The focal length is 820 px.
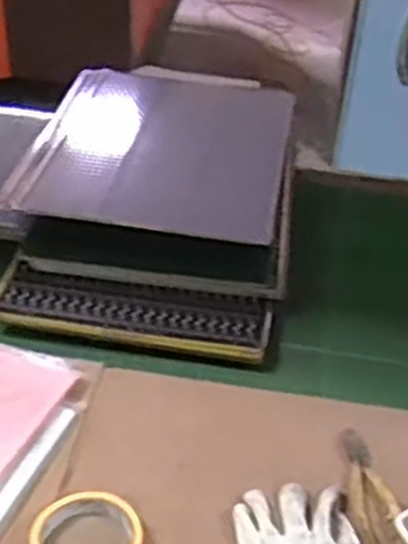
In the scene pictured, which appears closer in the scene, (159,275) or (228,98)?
(159,275)

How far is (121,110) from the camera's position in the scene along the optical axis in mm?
1351

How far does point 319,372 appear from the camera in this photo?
0.993m

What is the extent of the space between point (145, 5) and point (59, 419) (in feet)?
5.812

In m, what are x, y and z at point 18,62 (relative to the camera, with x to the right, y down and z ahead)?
(-0.527, -0.598, 2.378)

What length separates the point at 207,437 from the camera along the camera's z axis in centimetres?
83.2

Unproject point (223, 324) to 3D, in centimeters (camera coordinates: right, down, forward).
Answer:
(2.3, 6.3, 98.2)

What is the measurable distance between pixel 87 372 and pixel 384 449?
0.324 meters

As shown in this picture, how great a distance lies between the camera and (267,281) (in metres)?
1.055

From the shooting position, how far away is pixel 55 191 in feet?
3.794

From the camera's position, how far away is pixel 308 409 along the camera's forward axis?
2.807 ft

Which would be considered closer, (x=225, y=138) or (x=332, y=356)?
(x=332, y=356)

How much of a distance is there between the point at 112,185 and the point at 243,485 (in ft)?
1.805

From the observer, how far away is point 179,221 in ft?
3.675

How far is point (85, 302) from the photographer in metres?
1.015

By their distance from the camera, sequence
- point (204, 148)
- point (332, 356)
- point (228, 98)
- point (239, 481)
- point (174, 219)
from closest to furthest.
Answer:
point (239, 481), point (332, 356), point (174, 219), point (204, 148), point (228, 98)

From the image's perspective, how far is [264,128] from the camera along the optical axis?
1.279 metres

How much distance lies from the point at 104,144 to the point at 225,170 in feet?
0.671

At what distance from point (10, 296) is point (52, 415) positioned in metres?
0.232

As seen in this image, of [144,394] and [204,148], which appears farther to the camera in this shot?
[204,148]

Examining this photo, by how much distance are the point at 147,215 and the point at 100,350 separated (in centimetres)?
23.1

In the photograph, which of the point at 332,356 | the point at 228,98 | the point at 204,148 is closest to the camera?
the point at 332,356

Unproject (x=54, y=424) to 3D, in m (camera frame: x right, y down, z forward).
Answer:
(-0.149, 0.153, 0.828)
